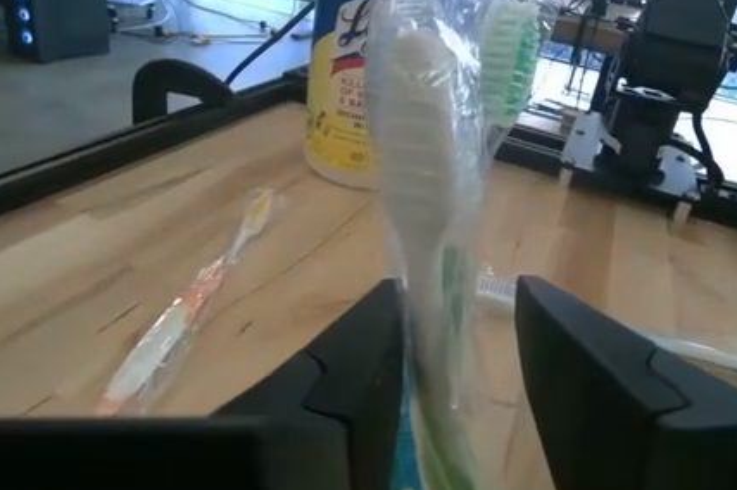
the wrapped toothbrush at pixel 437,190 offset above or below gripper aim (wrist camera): up by 2 cm
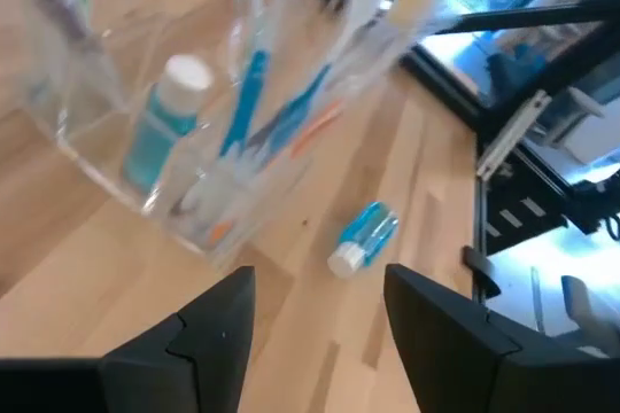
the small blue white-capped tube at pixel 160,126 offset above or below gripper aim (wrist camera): up by 3 cm
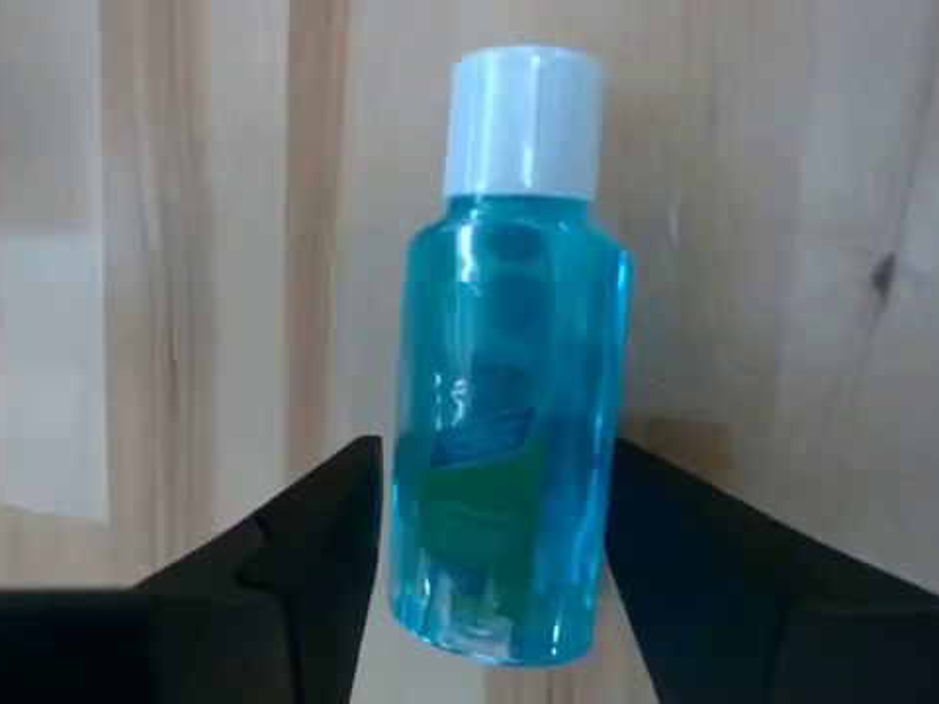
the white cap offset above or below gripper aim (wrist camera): up by 5 cm
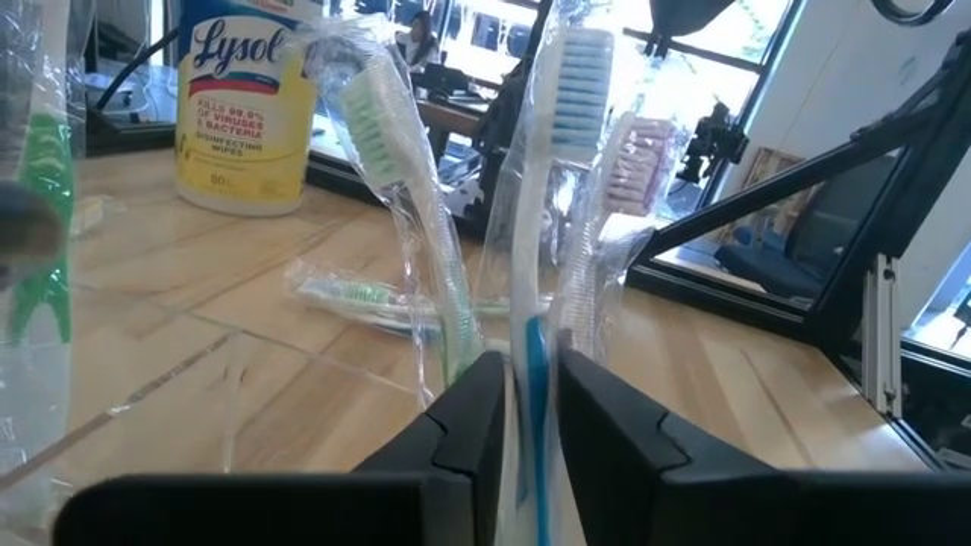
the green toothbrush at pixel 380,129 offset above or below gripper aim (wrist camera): up by 5 cm
